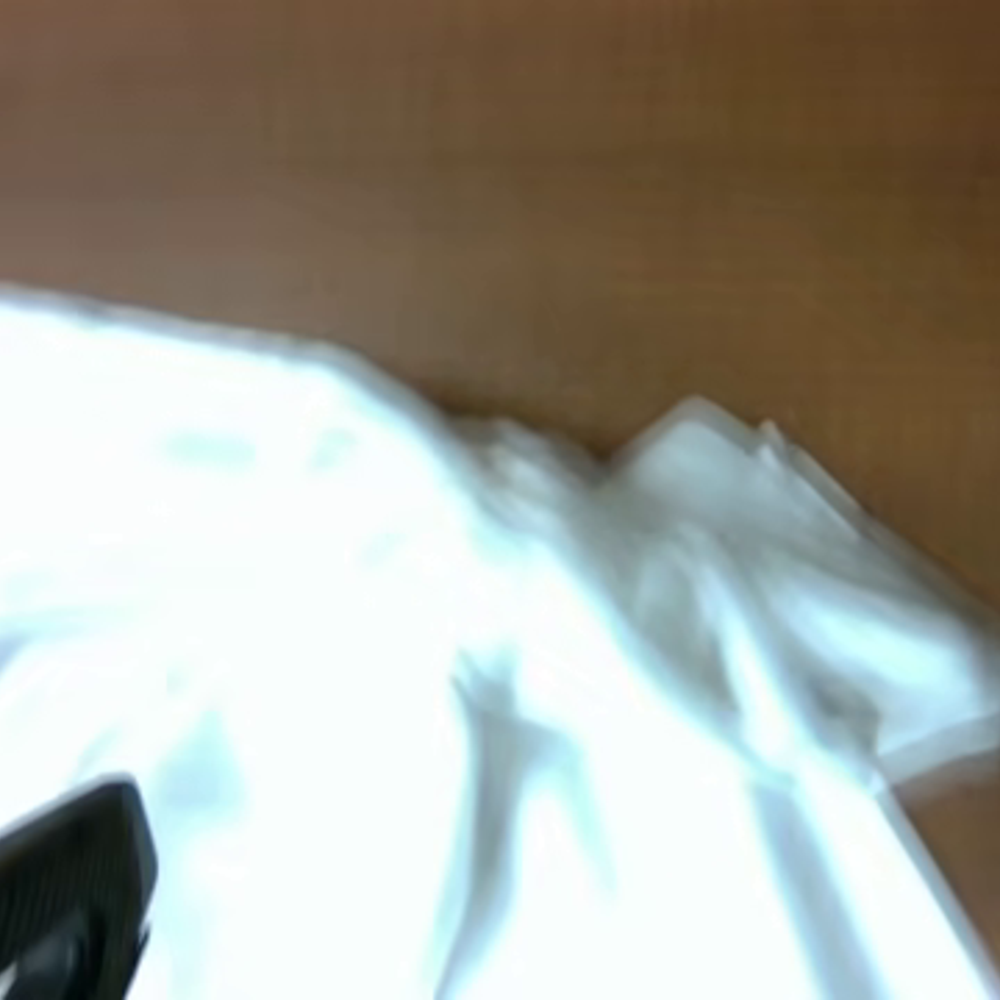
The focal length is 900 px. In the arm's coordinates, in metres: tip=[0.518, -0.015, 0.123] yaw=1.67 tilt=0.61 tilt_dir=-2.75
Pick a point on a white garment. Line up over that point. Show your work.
White garment: pixel (515, 695)
Where the gripper would land: (705, 726)
Error right in the image ≈ -0.049 m
Error up in the image ≈ 0.006 m
Image right, in the arm's axes = (cos(yaw), sin(yaw)) = (cos(1.67), sin(1.67)) = (-0.099, 0.995)
Image up, in the arm's axes = (-sin(yaw), cos(yaw)) = (-0.995, -0.099)
Move = error right × image right + error up × image up = -0.049 × (-0.099, 0.995) + 0.006 × (-0.995, -0.099) = (-0.001, -0.049) m
Target = tip + move = (0.518, -0.015) + (-0.001, -0.049) = (0.517, -0.064) m
Distance to move = √((-0.001)² + (-0.049)²) = 0.049 m
Lined up before the move (within 0.02 m)? 0.049 ≥ 0.02, so no
